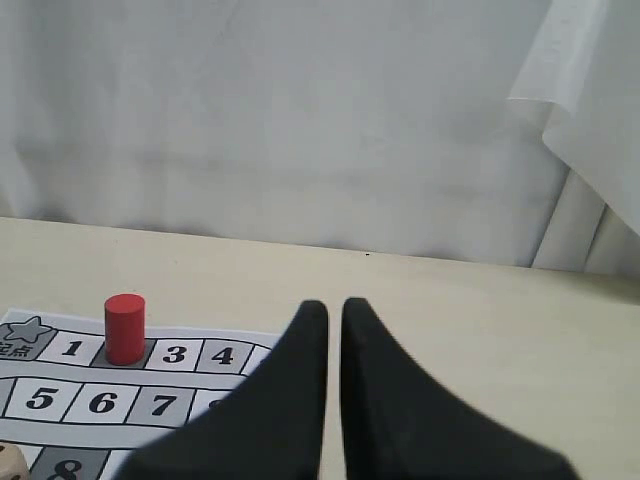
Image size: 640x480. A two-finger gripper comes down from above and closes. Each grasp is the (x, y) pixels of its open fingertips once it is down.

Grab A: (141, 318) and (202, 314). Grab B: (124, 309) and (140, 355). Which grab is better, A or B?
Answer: B

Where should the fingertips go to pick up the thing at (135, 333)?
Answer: [[91, 335], [157, 329]]

